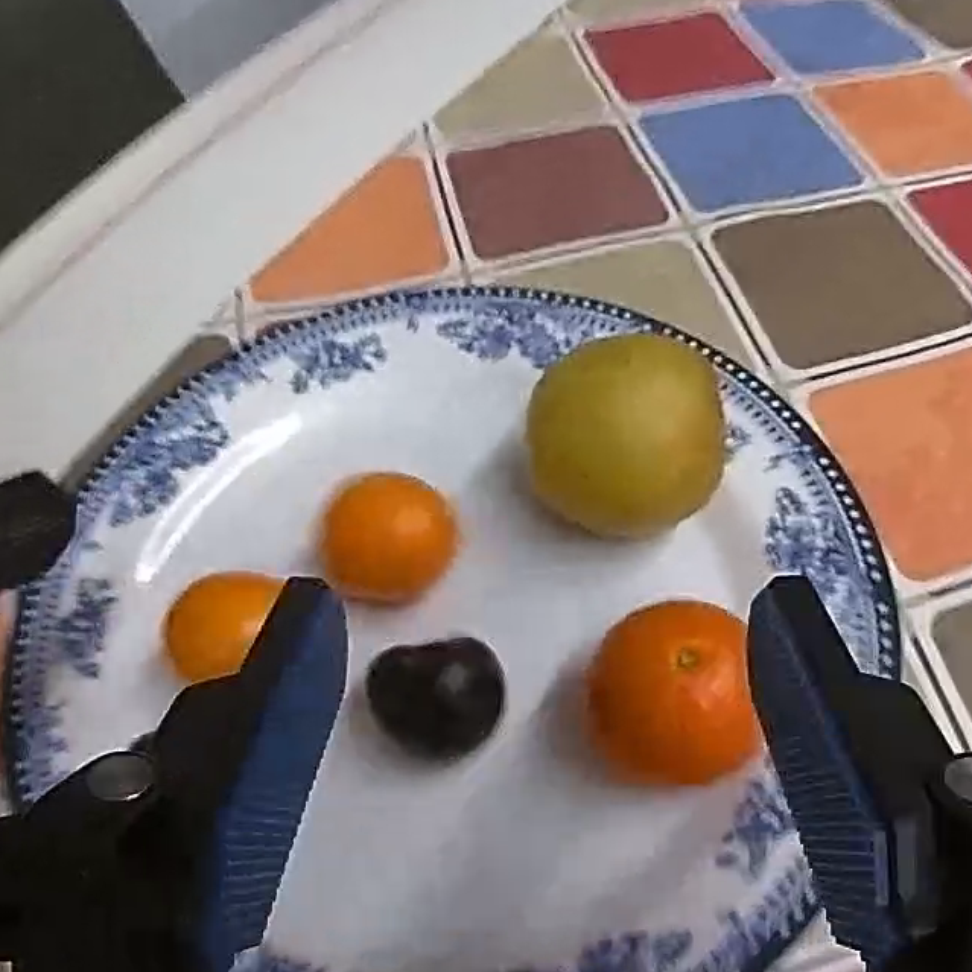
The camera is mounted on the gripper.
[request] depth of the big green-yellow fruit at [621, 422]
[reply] Roughly 20.2 centimeters.
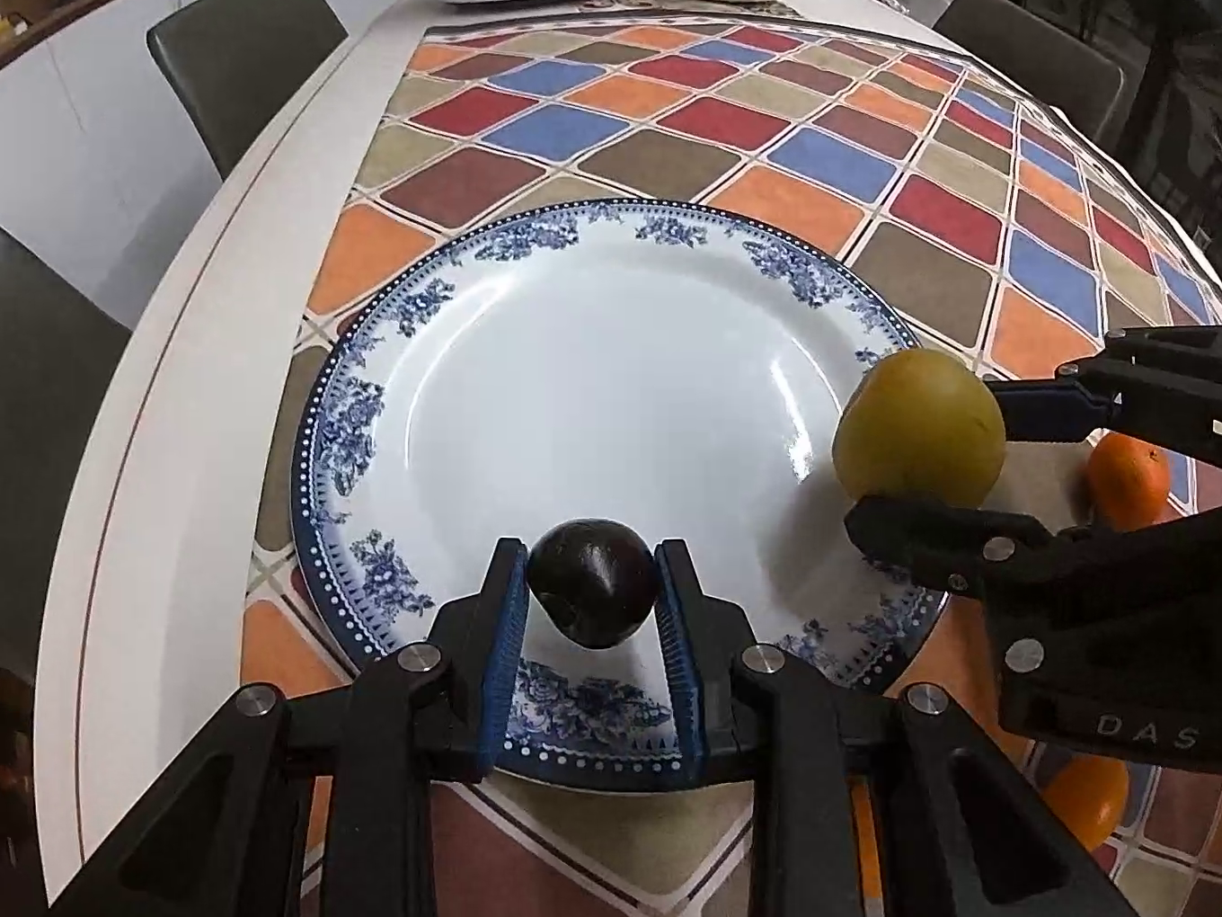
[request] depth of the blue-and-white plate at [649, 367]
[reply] Roughly 18.8 centimeters.
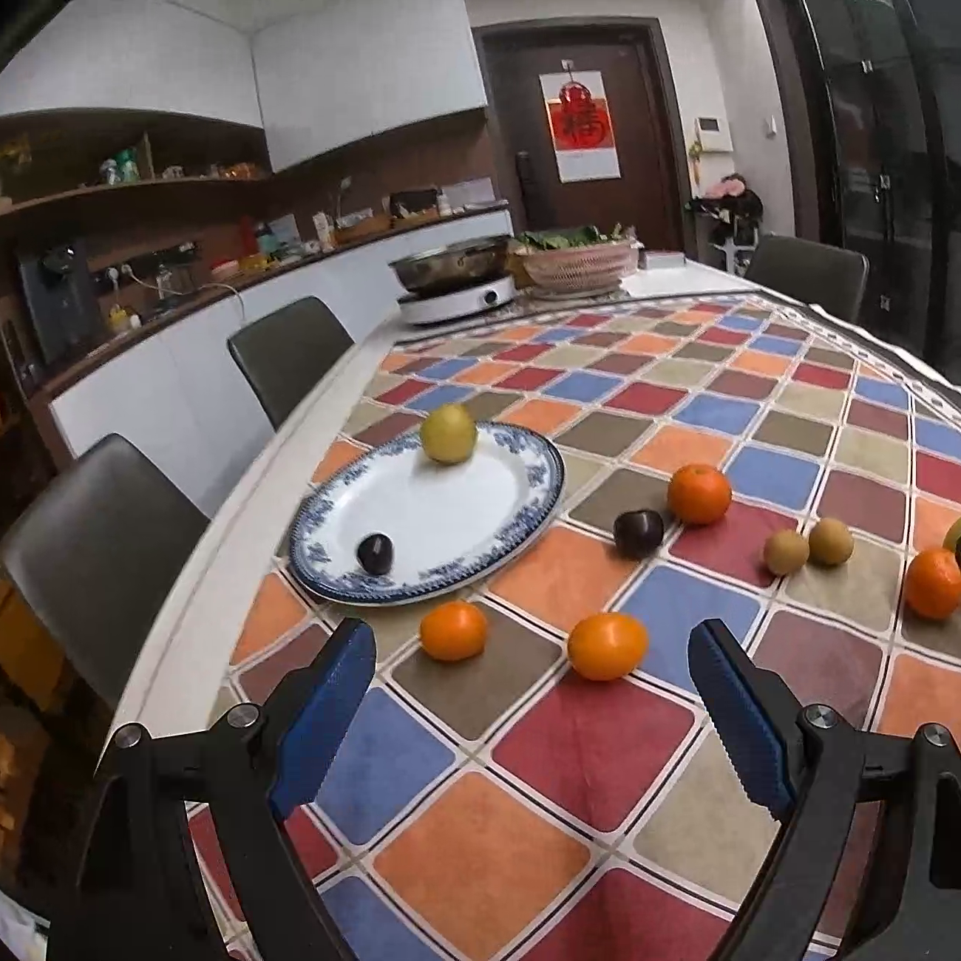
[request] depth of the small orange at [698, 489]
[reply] Roughly 25.9 centimeters.
